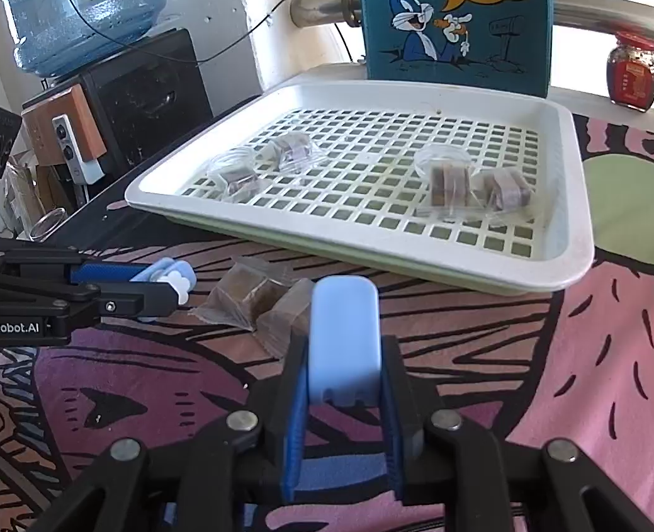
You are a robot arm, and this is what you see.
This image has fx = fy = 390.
What distance separates the light blue clip at [344, 344] from the camera?
Answer:
0.108 meters
Could you check which is nearer to the camera, the spot at pixel [261, 526] or the spot at pixel [428, 66]?
Answer:
the spot at pixel [261, 526]
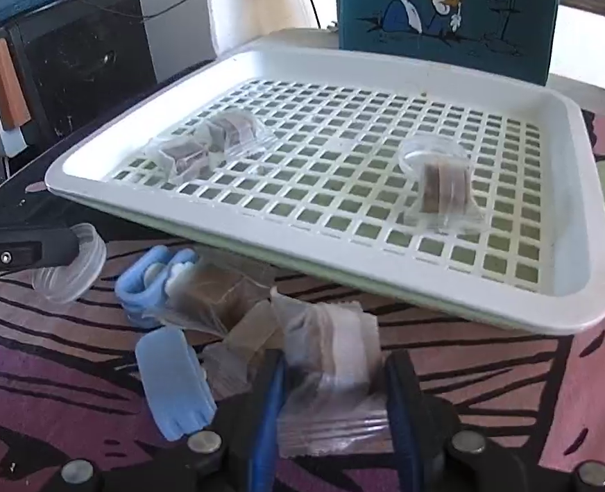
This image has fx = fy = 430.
What distance separates the white perforated tray at [572, 296] from the camera?
Answer:
0.132 meters
Could you check which is nearer to the camera, the spot at pixel [304, 134] or the wrapped brown cube at [332, 372]?
Answer:
the wrapped brown cube at [332, 372]
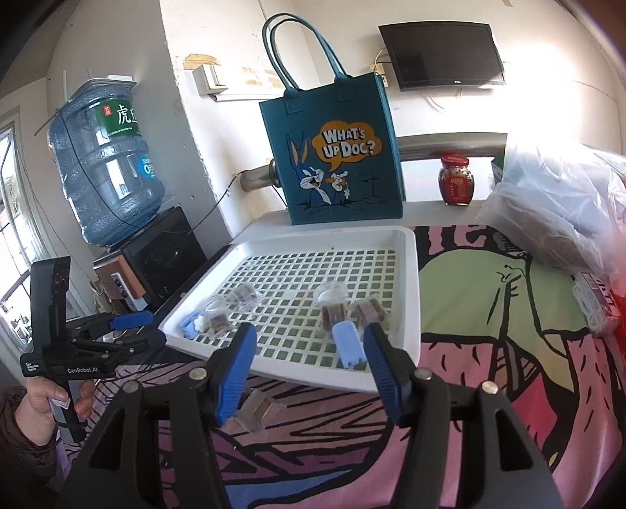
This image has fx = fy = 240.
What distance separates the spot at pixel [265, 199] from the camera?
Answer:
0.751 meters
Could you check which is nearer to the camera, the spot at pixel [343, 356] or the red-lidded jar at [456, 180]?
Answer:
the spot at pixel [343, 356]
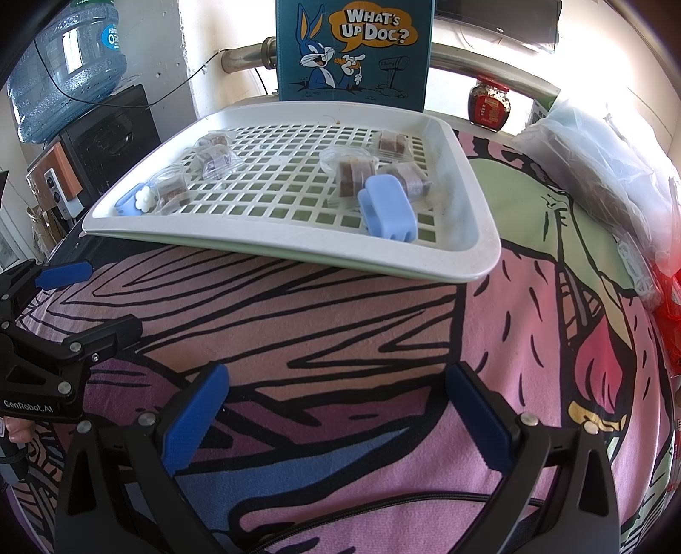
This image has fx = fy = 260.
What distance separates the blue clip at [387, 208] from the camera?
Answer:
0.127 meters
Could you check which is nearer to the camera, the spot at pixel [241, 345] or the spot at pixel [184, 155]?
Answer:
the spot at pixel [241, 345]
